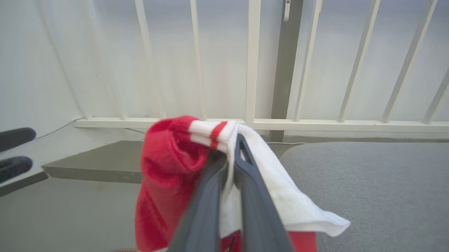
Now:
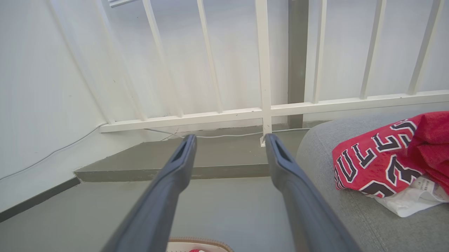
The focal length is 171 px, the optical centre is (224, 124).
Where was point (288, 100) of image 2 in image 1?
[271, 115]
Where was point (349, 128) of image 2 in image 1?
[323, 155]
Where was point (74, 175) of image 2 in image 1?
[42, 169]
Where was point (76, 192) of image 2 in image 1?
[42, 188]
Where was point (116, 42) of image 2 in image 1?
[102, 36]
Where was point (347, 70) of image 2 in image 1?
[329, 92]
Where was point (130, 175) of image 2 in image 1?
[103, 175]
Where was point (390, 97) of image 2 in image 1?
[365, 123]
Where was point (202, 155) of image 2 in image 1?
hidden
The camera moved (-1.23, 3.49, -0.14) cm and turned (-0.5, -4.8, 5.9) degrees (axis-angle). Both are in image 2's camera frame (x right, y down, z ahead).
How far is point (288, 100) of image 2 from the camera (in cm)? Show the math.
In image 1: (271, 115)
Lens distortion: small
With the camera's turn undone = (271, 115) rotated by (0.5, 4.8, -5.9) degrees = (286, 108)
Disparity in y = 108 - 100 = 8 px, too small to triangulate
Estimated depth ≈ 95.4 cm
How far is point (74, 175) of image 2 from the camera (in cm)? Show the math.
In image 1: (42, 169)
Lens distortion: too large to triangulate
Estimated depth ≈ 88.7 cm
